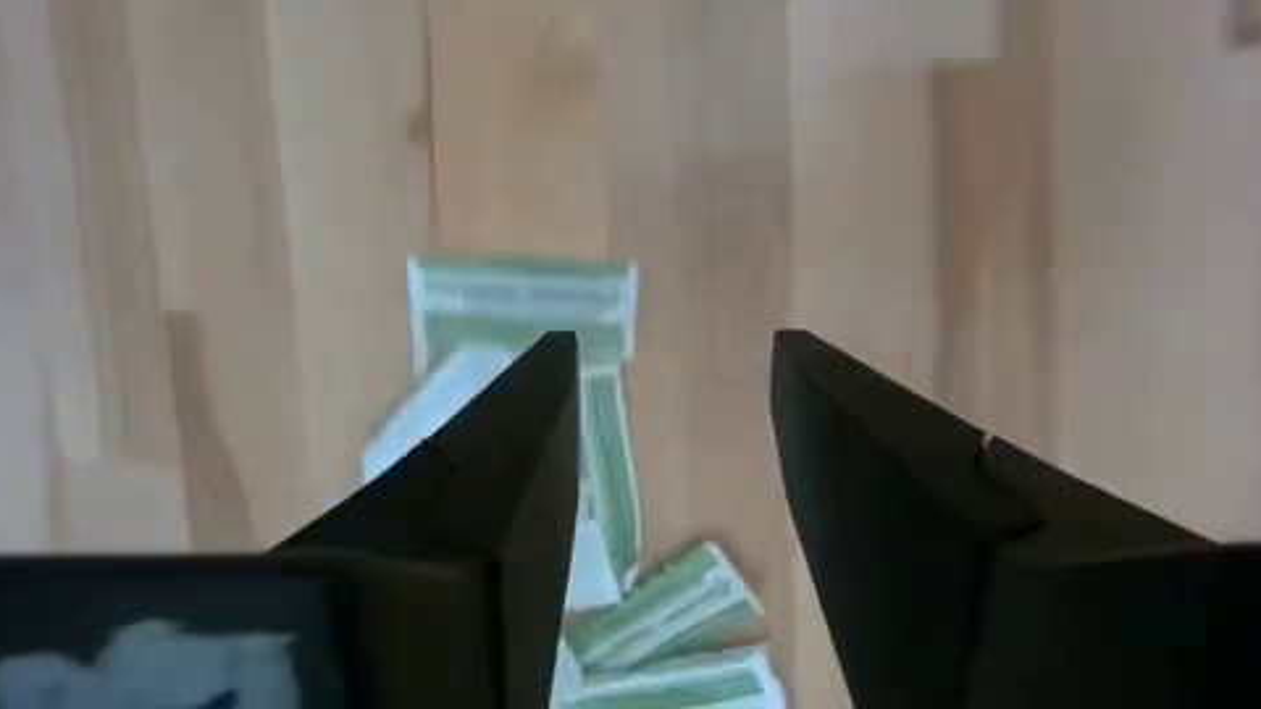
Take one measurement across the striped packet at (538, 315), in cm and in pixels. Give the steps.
Actual span: about 5.8 cm
Edge pixels: (413, 315), (634, 315)
Span in pixels = 634 - 413 = 221 px
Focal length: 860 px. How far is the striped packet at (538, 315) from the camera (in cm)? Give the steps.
Distance = focal length * actual span / span in pixels = 860 * 5.8 / 221 = 22.6 cm
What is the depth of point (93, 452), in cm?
25.6
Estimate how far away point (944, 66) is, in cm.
18.2
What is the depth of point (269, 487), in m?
0.242
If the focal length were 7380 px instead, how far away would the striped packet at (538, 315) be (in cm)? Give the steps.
Distance = focal length * actual span / span in pixels = 7380 * 5.8 / 221 = 193.7 cm
